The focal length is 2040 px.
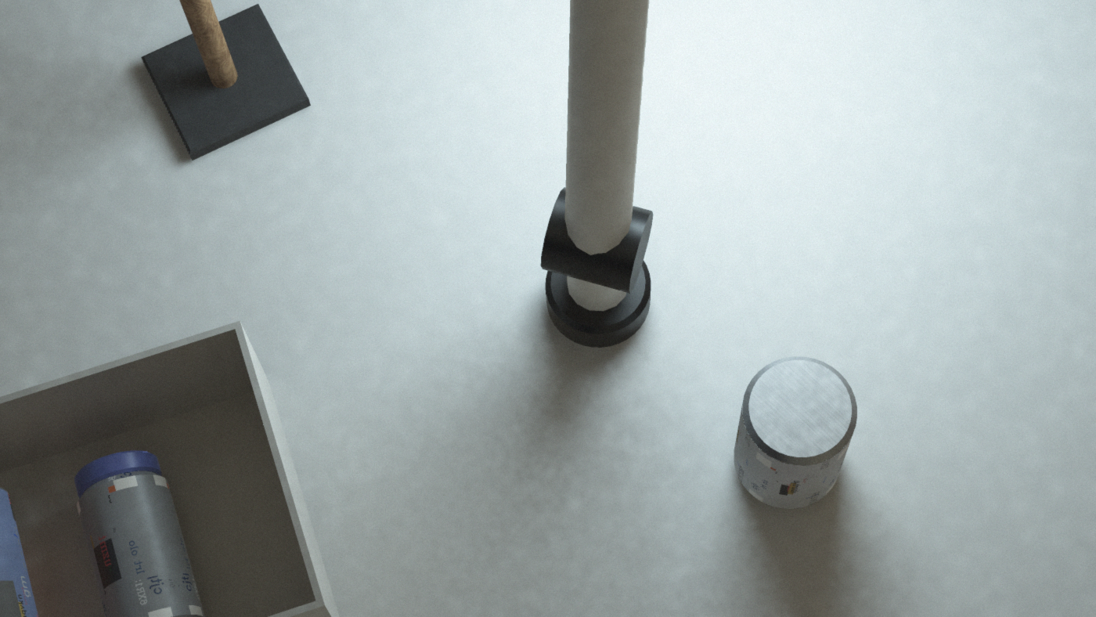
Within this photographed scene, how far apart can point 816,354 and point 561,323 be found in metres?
0.18

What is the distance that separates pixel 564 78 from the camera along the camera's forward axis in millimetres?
1528

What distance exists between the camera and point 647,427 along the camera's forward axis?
4.676 feet

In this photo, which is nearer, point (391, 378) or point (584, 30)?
point (584, 30)

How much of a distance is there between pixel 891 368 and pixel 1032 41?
285 mm

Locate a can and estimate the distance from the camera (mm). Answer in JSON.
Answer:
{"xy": [794, 431], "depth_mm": 1306}

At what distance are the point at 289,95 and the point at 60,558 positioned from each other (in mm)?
376

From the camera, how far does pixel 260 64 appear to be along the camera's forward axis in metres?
1.52

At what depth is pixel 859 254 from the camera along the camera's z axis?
4.817ft

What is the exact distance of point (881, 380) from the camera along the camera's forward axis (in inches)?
56.40

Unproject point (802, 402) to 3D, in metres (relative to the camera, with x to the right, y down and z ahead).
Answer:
(0.164, 0.060, 1.313)

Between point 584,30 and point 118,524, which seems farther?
point 118,524

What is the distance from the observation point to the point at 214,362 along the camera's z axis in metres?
1.37

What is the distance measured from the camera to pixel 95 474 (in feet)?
4.47

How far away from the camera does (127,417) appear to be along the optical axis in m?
1.41

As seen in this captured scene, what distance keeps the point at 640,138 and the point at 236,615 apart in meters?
0.45

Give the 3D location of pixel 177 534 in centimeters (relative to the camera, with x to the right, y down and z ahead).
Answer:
(-24.7, 15.1, 136.2)

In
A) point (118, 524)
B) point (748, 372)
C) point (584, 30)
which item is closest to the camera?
point (584, 30)
